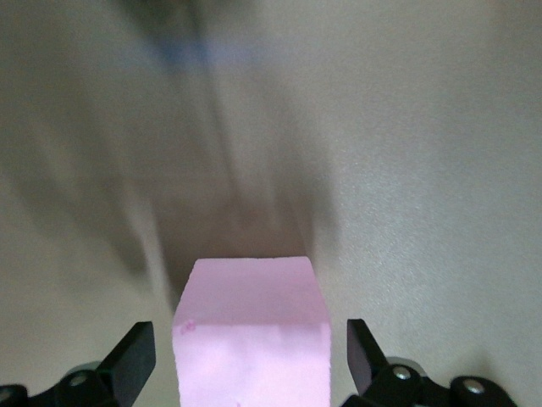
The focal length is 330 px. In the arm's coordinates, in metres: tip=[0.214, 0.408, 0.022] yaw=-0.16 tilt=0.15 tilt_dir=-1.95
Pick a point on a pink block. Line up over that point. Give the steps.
Pink block: pixel (251, 338)
Going straight down, the gripper lands at: (251, 324)
Error right in the picture ~ 0.003 m
Error up in the picture ~ 0.018 m, after correcting for the viewing angle (in raw pixels, the point is below the landing spot)
Picture right, in the arm's axes = (cos(yaw), sin(yaw)) = (cos(-0.16), sin(-0.16)) = (0.987, -0.159)
Picture up, in the arm's axes = (-sin(yaw), cos(yaw)) = (0.159, 0.987)
Move = error right * picture right + error up * picture up = 0.003 * (0.987, -0.159) + 0.018 * (0.159, 0.987) = (0.006, 0.017) m
New position = tip + move = (0.214, 0.408) + (0.006, 0.017) = (0.220, 0.425) m
Length of the move = sqrt(0.006**2 + 0.017**2) = 0.018 m
Lined up already (within 0.02 m)? 0.018 < 0.02, so yes
